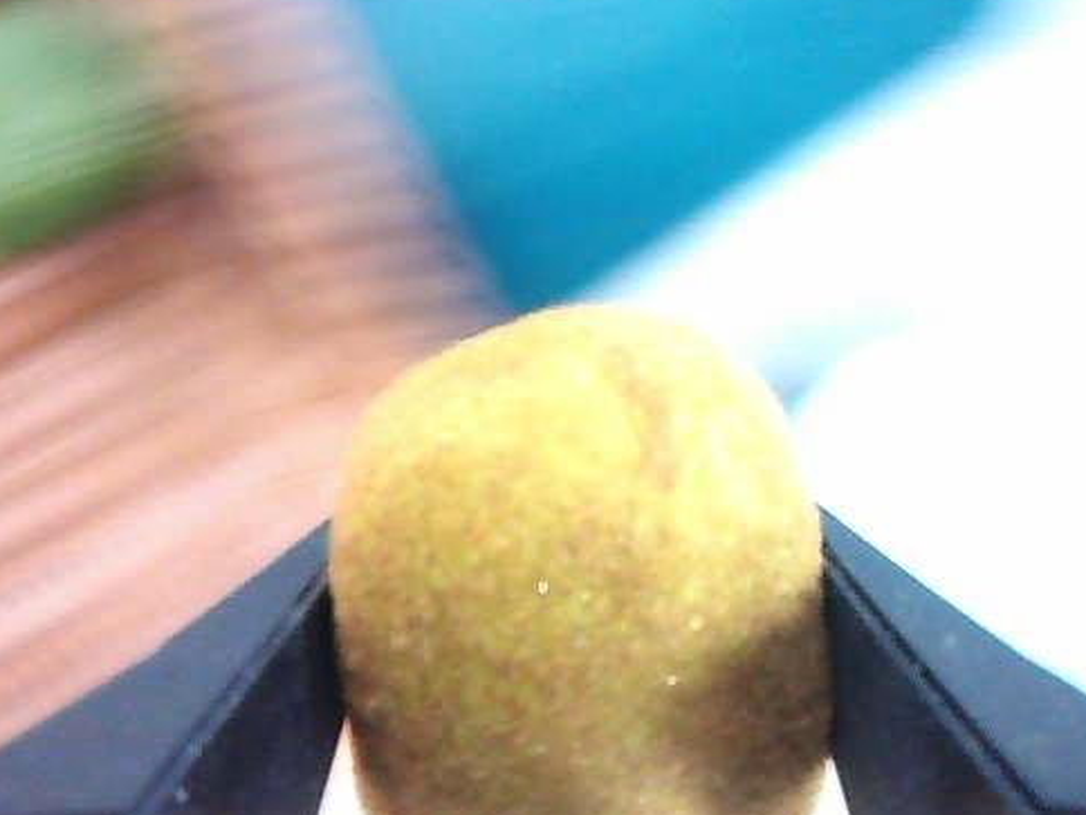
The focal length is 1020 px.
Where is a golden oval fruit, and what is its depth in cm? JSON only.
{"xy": [582, 560], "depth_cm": 8.5}
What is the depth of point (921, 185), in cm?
35.4
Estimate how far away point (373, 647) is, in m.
0.092
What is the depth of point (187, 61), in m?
0.244
